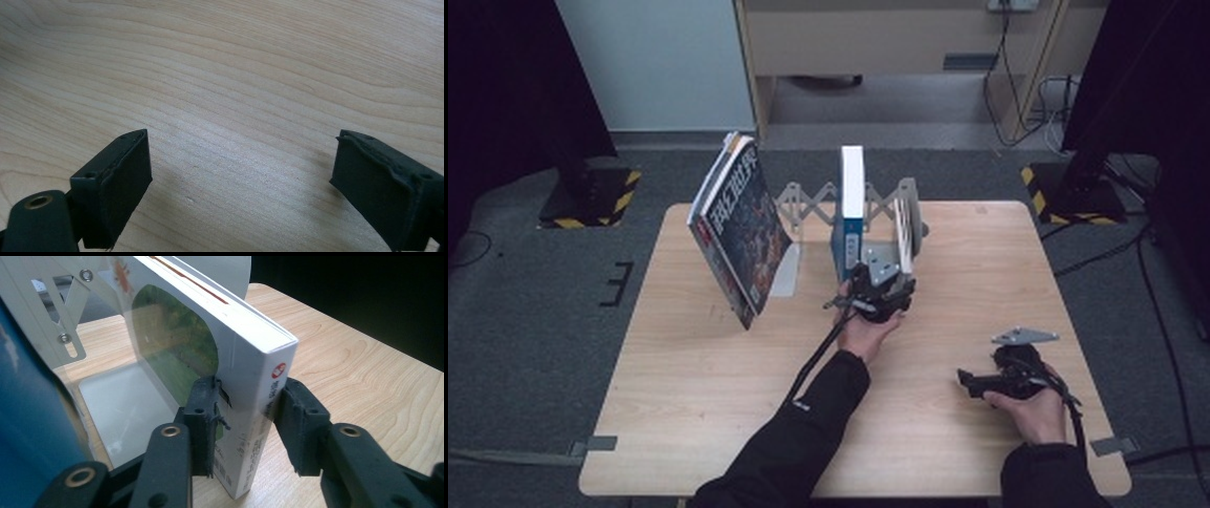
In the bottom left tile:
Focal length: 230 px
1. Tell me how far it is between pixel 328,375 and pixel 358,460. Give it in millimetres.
Roughly 236 millimetres
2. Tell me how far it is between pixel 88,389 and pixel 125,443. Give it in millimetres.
Roughly 78 millimetres
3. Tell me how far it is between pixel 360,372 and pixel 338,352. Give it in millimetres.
Roughly 39 millimetres
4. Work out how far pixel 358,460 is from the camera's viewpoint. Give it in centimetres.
Roughly 5.7 centimetres
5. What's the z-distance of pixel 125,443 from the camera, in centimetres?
Roughly 18.3 centimetres
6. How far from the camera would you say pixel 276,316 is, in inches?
Roughly 14.4 inches
